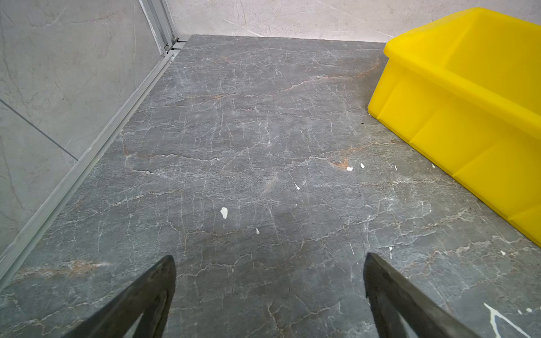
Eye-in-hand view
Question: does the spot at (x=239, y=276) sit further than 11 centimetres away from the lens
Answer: yes

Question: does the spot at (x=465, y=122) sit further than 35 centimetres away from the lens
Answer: no

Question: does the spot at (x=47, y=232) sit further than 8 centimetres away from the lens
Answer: yes

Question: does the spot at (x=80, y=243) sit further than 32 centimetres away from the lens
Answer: no

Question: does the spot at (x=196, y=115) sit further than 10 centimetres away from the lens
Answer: yes

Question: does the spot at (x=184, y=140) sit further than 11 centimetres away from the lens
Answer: yes

